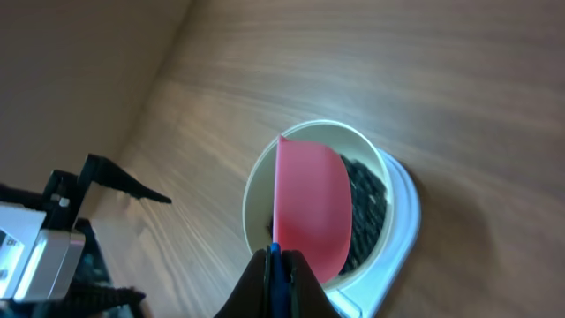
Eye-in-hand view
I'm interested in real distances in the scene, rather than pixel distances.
Q: distance between the point at <297, 54> and the point at <480, 34>?

~10.5 inches.

How much distance lies between the point at <328, 238> and the point at <65, 18>, point to point?

~34.0 inches.

How much farther from the camera is the point at <202, 117> than the point at <146, 191>?

~14.4 inches.

Could you estimate how far the point at <237, 75> is from the camera?

~23.3 inches.

How far is the point at <65, 18> from me, looking through this camera?

~27.0 inches.

In this picture, how far from the camera is the point at <297, 54>?

~19.5 inches.

Could you estimate how far the point at <480, 34> is from the camera?

~12.4 inches.

Checking: how far is the point at <328, 238> from my camera right now?

~4.7 inches.

